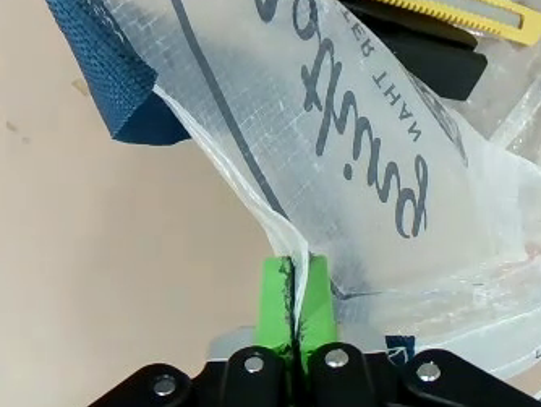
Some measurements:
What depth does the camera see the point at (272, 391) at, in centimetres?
Around 10.1 centimetres.
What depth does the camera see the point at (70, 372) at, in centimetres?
Around 43.0 centimetres.
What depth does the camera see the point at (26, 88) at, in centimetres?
Around 37.1 centimetres.
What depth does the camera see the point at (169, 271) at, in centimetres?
Around 40.3 centimetres.
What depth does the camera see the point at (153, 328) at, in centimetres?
Around 41.6 centimetres.
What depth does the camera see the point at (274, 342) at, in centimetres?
Around 11.9 centimetres.
